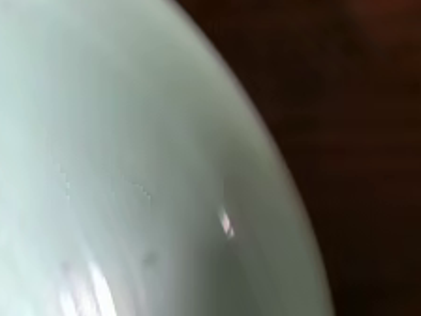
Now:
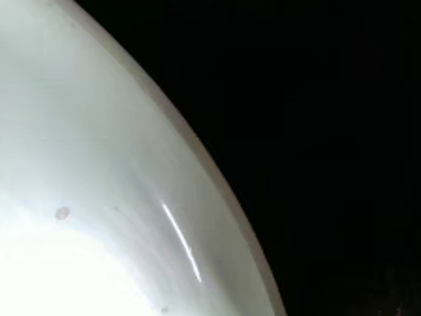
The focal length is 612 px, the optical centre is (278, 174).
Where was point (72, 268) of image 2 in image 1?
out of view
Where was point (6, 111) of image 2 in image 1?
out of view
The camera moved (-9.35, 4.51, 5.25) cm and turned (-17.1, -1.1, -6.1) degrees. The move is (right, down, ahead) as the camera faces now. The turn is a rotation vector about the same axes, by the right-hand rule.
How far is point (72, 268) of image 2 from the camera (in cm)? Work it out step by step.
Match in image 1: out of view, so can't triangulate
Depth by eye ≈ 10.8 cm
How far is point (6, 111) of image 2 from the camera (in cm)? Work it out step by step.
Match in image 1: out of view, so can't triangulate
Depth by eye ≈ 10.2 cm
